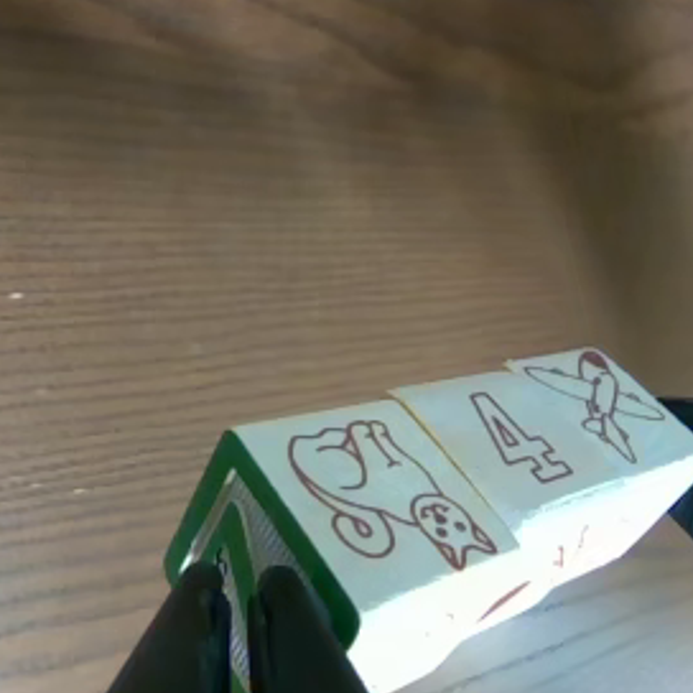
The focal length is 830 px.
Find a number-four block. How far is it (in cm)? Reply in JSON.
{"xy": [444, 495], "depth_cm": 10.7}
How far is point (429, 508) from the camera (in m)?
0.104
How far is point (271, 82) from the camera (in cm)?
25.6
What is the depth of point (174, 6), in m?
0.232
